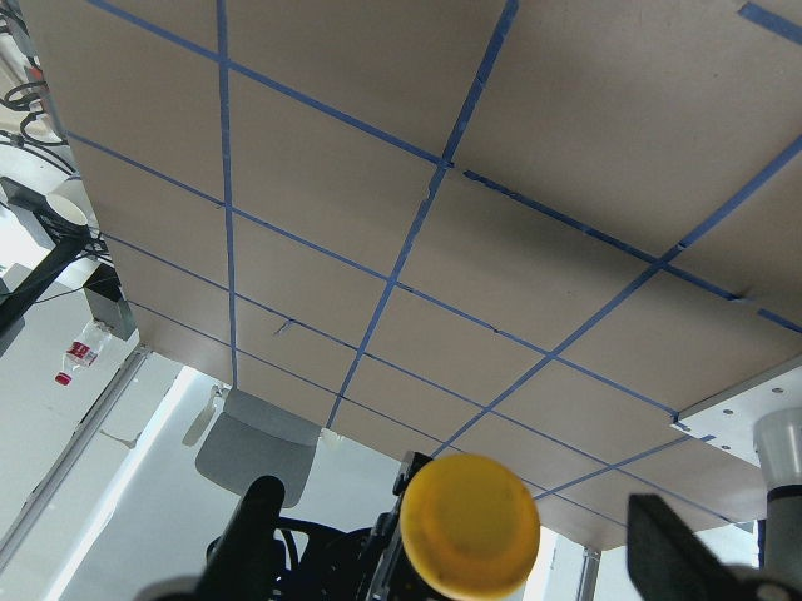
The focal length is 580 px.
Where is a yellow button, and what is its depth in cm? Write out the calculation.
Pixel: (469, 513)
Endpoints: (401, 527), (539, 527)
Apparent span = 539 − 401 = 138 px
Physical span ≈ 5.8 cm
Distance from the camera = focal length × physical span / apparent span = 580 × 5.8 / 138 = 24.4 cm
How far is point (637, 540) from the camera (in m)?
0.14
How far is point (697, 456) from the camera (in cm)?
88.2
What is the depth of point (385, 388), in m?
1.09
